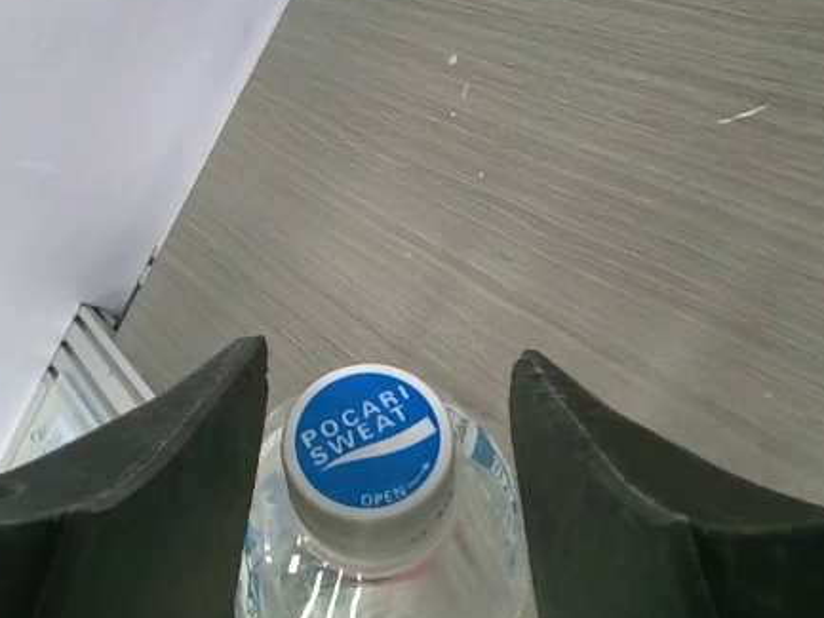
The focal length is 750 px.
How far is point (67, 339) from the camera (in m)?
0.744
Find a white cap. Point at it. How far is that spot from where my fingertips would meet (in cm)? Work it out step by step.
Where the fingertips would meet: at (384, 365), depth ≈ 14.9 cm
White cap: at (368, 438), depth ≈ 13.3 cm
Ahead = object depth - fingertip depth = 13.3 - 14.9 = -1.6 cm
Right of the fingertips ≈ -0.3 cm
Down from the fingertips ≈ 1.1 cm
Total distance = √(ahead² + right² + down²) = √((-1.6)² + (-0.3)² + 1.1²) = 2.0 cm
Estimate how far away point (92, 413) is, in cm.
68.3
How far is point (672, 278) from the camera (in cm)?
38.8
